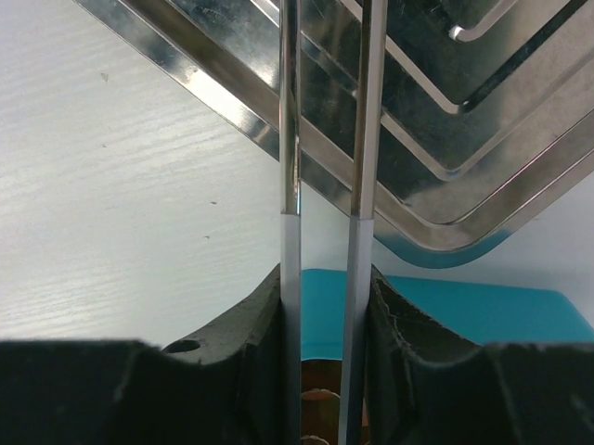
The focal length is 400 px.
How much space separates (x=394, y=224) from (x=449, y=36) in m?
0.09

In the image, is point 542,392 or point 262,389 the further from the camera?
point 262,389

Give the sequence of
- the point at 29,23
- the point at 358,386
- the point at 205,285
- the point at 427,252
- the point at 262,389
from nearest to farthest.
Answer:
the point at 262,389
the point at 358,386
the point at 29,23
the point at 427,252
the point at 205,285

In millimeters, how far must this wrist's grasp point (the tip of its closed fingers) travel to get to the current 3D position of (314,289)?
57

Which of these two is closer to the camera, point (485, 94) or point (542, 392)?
point (542, 392)

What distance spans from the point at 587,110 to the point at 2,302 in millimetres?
318

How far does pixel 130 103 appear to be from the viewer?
177 millimetres

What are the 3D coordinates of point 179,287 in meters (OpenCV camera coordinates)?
(-0.065, 0.036, 0.229)

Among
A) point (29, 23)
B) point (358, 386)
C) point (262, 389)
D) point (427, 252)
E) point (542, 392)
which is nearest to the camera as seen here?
point (542, 392)

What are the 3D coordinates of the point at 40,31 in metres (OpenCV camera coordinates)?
(-0.099, -0.074, 0.164)

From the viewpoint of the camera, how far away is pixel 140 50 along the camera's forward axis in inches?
6.20

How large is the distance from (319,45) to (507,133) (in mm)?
95

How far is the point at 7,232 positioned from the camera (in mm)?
212

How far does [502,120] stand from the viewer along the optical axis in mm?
176

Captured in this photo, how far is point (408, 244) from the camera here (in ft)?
0.67

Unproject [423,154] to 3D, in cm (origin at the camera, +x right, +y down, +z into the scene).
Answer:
(6.0, -3.2, 18.5)

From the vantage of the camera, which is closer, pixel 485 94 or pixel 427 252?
pixel 485 94

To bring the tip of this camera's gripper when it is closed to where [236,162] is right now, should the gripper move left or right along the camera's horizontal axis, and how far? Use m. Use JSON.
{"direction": "left", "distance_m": 0.038}

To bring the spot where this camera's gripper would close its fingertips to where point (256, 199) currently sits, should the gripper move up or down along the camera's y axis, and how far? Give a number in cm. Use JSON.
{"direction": "up", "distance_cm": 2.8}

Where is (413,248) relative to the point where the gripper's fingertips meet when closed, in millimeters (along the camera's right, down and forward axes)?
(50, -4, 56)

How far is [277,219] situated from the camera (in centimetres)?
20.5

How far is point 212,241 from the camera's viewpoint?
21.3cm

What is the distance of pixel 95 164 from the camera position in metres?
0.19

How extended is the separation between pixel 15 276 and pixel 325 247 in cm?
16.7

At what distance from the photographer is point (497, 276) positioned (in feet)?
0.73

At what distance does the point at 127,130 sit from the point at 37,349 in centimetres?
16.5

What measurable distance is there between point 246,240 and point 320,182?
0.174 feet
